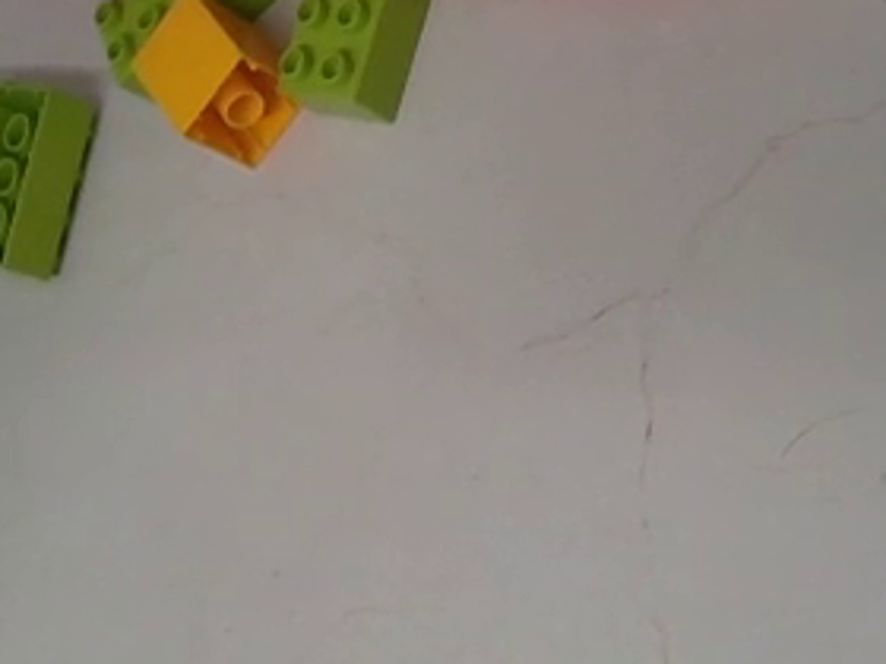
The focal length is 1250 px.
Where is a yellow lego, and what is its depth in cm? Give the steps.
Location: (207, 67)
Edges: (152, 33), (286, 128)
Size in the image = √((286 - 152)² + (128 - 33)²) = 164 px
True size ≈ 4.9 cm
Depth = focal length · true size / size in the image = 1250 · 4.9 / 164 = 37.3 cm
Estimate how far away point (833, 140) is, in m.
0.29
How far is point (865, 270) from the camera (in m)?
0.29
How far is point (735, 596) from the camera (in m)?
0.29
